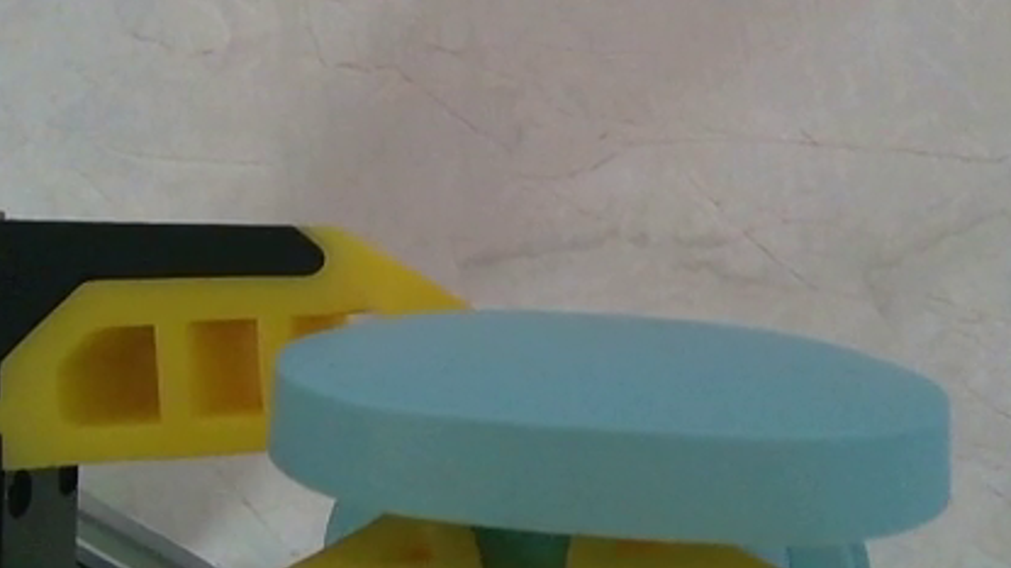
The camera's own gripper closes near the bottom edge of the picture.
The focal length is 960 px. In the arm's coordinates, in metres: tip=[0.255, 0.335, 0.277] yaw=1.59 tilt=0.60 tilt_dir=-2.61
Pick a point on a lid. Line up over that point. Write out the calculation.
Lid: pixel (605, 420)
Where the gripper would land: (757, 325)
Gap right in the picture ≈ 0.013 m (measured parallel to the ground, though from here the point appears left of the landing spot)
Gap up in the picture ≈ 0.017 m (measured parallel to the ground, though from here the point appears below the landing spot)
Picture right, in the arm's axes = (cos(yaw), sin(yaw)) = (cos(1.59), sin(1.59)) = (-0.019, 1.000)
Picture up, in the arm's axes = (-sin(yaw), cos(yaw)) = (-1.000, -0.019)
Move = gap right · picture right + gap up · picture up = 0.013 · (-0.019, 1.000) + 0.017 · (-1.000, -0.019) = (-0.017, 0.013) m
Goal = tip + move = (0.255, 0.335) + (-0.017, 0.013) = (0.238, 0.348) m
Length of the move = √((-0.017)² + 0.013²) = 0.021 m
Lined up to begin with (within 0.02 m)? 0.021 ≥ 0.02, so no
